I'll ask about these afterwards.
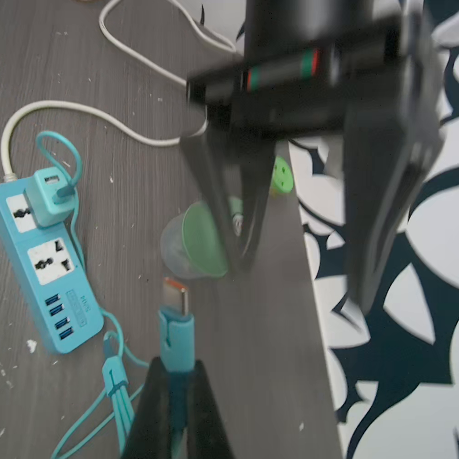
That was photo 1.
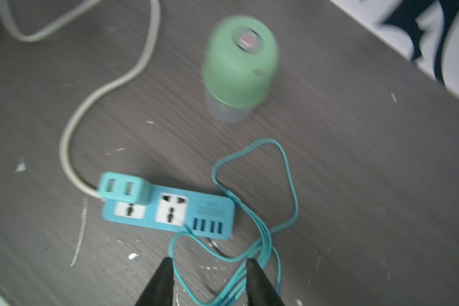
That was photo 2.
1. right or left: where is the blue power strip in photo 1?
left
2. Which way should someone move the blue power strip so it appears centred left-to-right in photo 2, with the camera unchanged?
right
